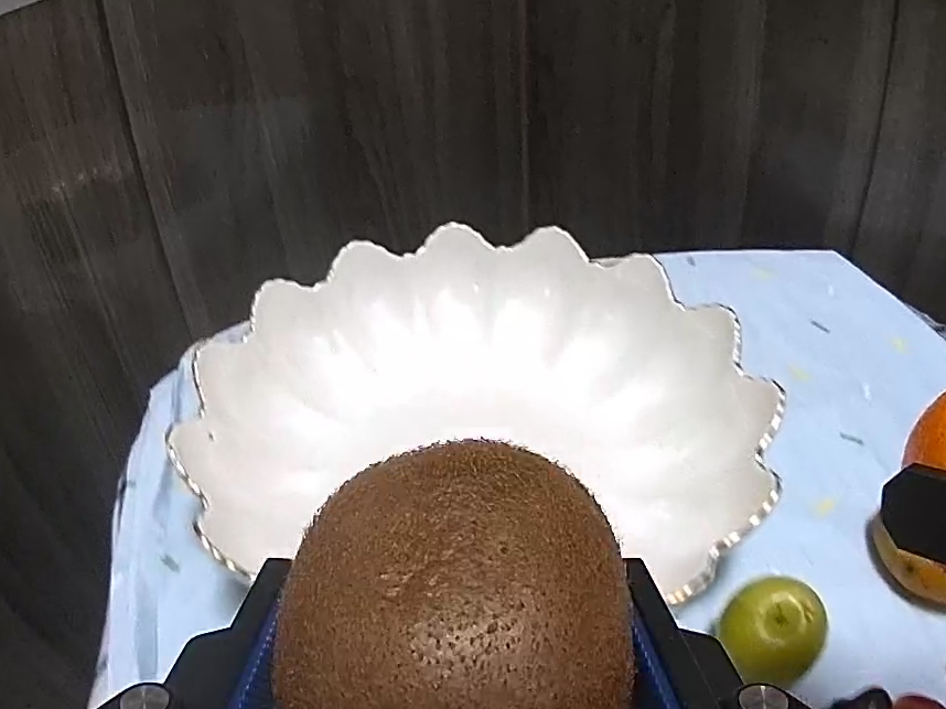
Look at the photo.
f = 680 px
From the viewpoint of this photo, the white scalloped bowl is 39.2 cm away.
